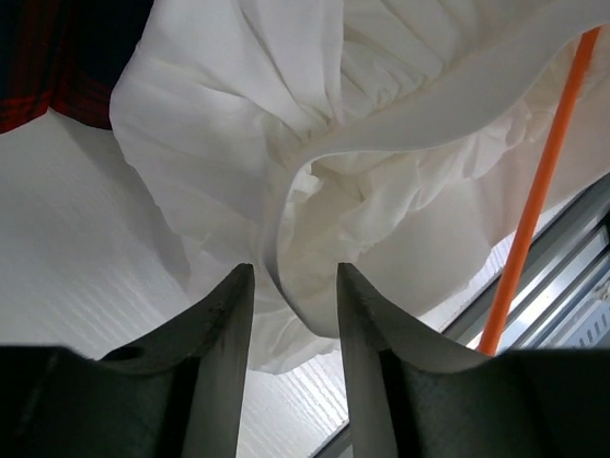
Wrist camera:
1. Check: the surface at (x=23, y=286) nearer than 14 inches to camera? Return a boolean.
True
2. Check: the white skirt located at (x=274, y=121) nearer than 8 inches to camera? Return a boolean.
True
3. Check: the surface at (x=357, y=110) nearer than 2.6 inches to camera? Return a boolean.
False
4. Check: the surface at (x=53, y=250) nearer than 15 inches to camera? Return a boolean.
True
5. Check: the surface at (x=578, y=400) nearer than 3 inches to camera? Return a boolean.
True
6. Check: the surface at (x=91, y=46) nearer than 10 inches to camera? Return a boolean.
True
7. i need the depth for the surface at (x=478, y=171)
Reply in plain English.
The camera depth at the surface at (x=478, y=171) is 6.9 inches.
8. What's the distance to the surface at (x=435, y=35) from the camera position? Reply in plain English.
The camera sees the surface at (x=435, y=35) at a depth of 5.9 inches.
